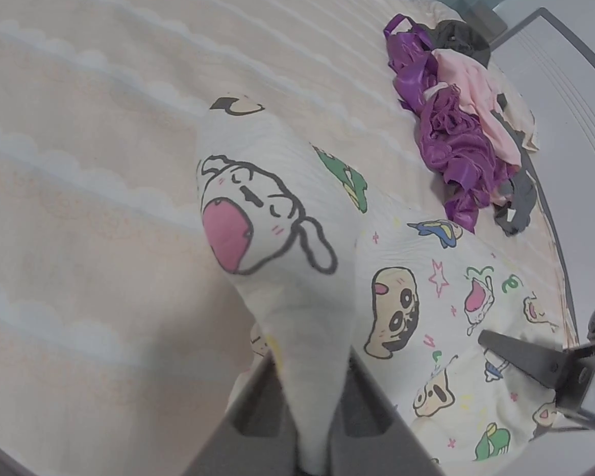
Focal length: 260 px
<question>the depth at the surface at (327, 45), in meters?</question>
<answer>The depth is 0.280 meters.</answer>
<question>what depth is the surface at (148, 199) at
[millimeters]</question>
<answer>Somewhere near 136 millimeters.</answer>
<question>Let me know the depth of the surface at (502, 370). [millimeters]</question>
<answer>About 153 millimeters.</answer>
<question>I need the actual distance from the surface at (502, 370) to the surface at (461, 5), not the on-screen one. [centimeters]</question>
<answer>Roughly 176.2 centimeters.</answer>
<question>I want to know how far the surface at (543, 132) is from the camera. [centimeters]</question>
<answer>Roughly 65.5 centimeters.</answer>
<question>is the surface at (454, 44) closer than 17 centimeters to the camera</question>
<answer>Nope.</answer>
